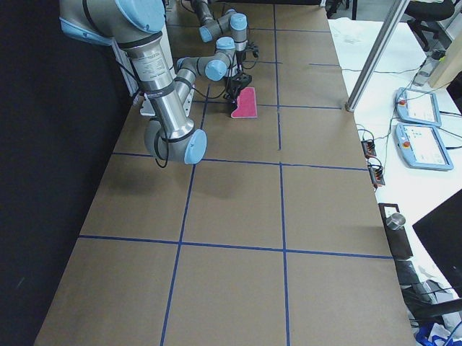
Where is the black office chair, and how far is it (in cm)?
(424, 27), 341.8 cm
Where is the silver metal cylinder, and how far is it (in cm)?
(395, 221), 108.2 cm
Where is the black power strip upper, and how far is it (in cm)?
(368, 145), 137.7 cm
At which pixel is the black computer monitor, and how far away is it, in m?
(439, 231), 0.889 m
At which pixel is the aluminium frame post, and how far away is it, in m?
(369, 72), 1.231 m
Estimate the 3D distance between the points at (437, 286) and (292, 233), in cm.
57.9
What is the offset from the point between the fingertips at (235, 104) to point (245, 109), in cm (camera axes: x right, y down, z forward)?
5.6, 0.6, 8.9
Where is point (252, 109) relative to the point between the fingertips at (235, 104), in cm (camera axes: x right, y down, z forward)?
9.2, 0.1, 9.5
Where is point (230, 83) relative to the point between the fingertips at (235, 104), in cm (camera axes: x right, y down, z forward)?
-2.6, -6.4, -14.4
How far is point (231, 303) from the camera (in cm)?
90.1
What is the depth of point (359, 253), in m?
1.001
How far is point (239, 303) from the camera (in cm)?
90.2
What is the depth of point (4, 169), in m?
0.762
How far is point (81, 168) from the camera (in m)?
1.194
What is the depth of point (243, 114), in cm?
141.8
